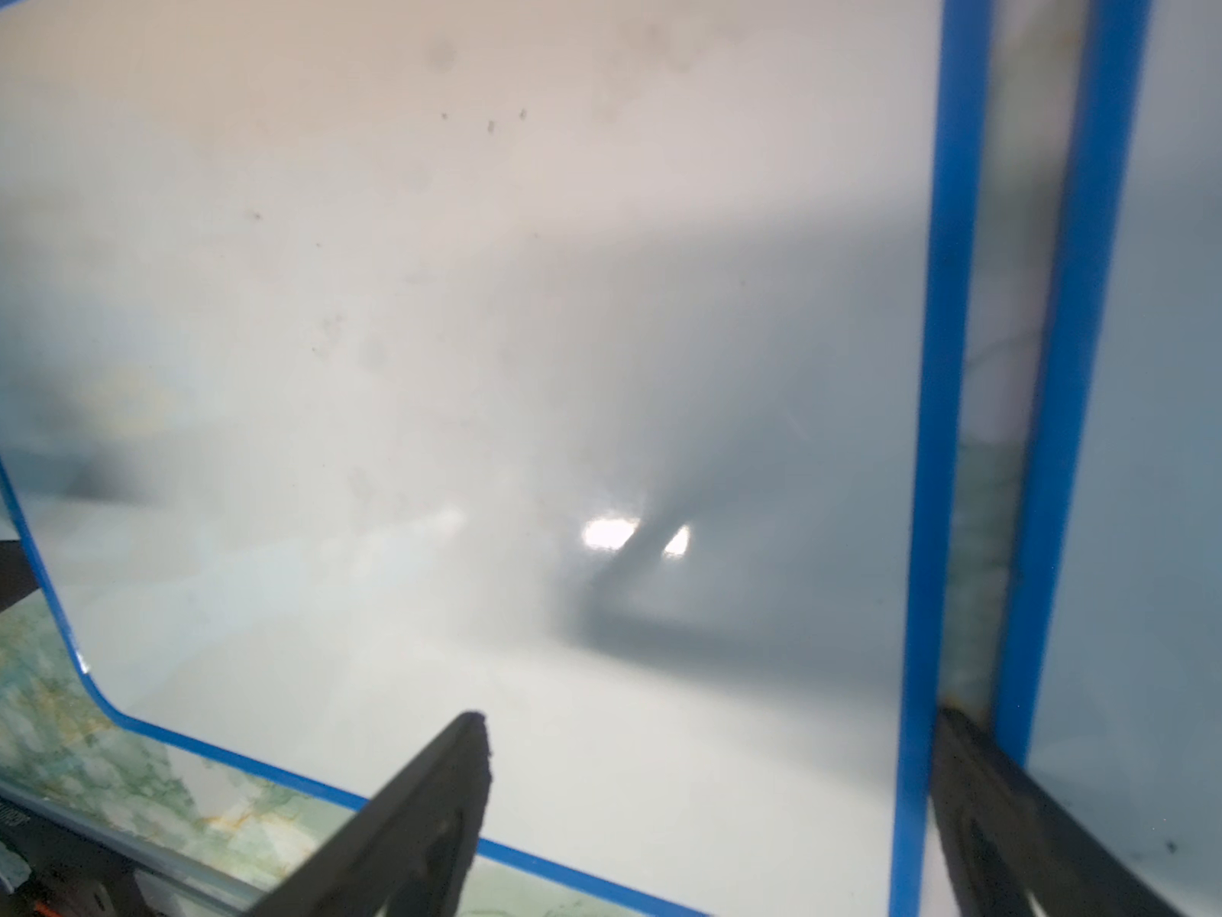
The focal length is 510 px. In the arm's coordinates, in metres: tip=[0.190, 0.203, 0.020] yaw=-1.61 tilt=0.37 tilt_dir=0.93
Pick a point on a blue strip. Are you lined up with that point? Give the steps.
Blue strip: at (1024, 625)
Where the gripper would land: (712, 684)
Offset right in the picture ≈ 0.054 m
Offset up in the picture ≈ 0.023 m
Picture right, in the arm's axes = (cos(yaw), sin(yaw)) = (cos(-1.61), sin(-1.61)) = (-0.039, -0.999)
Picture up, in the arm's axes = (-sin(yaw), cos(yaw)) = (0.999, -0.039)
Move = offset right × picture right + offset up × picture up = 0.054 × (-0.039, -0.999) + 0.023 × (0.999, -0.039) = (0.021, -0.055) m
Goal = tip + move = (0.190, 0.203) + (0.021, -0.055) = (0.211, 0.148) m
Length of the move = √(0.021² + (-0.055)²) = 0.059 m
Lined up (within 0.02 m)? 0.059 ≥ 0.02, so no
